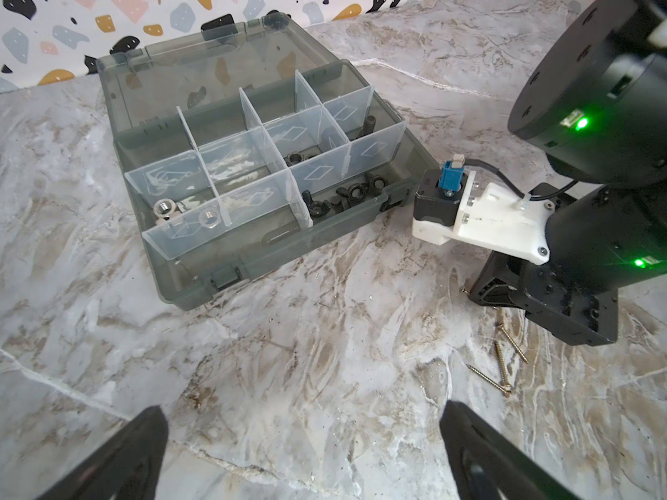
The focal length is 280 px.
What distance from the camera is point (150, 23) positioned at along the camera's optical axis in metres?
0.409

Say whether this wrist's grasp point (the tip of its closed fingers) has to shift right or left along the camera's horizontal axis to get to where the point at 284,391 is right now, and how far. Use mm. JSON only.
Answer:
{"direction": "left", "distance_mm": 35}

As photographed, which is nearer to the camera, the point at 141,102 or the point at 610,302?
the point at 610,302

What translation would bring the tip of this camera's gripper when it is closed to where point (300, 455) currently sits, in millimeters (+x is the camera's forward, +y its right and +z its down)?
(132, -17, 104)

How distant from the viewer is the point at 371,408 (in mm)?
246

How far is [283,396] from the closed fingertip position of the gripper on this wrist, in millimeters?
167

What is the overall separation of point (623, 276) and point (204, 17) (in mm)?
576

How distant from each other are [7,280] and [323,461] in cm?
35.0

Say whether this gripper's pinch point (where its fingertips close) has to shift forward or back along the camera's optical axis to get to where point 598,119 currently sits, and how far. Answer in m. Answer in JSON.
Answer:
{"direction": "forward", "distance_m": 0.037}

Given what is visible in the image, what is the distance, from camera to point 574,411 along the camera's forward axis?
10.53 inches

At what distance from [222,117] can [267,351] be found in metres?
0.267

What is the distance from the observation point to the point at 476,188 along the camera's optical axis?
0.724ft

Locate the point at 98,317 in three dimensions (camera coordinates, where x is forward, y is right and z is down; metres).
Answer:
(0.247, -0.228, 0.061)

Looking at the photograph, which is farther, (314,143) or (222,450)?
(314,143)

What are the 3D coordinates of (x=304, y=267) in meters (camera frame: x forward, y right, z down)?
(0.296, -0.032, 0.019)

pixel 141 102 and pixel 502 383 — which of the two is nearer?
pixel 502 383

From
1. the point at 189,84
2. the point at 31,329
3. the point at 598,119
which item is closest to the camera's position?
the point at 598,119

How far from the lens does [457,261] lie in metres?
0.321

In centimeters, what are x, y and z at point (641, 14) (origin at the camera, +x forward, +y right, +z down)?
(11.2, 10.5, -7.6)

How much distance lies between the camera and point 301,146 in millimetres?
359

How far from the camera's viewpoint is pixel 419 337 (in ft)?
0.915

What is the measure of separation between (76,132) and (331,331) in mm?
403

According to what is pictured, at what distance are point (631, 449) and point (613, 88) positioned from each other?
0.974 ft

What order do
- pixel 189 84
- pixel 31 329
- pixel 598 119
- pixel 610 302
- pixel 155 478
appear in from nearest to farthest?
pixel 155 478 → pixel 598 119 → pixel 610 302 → pixel 31 329 → pixel 189 84

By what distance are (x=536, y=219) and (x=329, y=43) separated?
16.62 inches

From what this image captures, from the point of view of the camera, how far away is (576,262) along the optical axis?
0.633 feet

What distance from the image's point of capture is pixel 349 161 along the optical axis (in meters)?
0.324
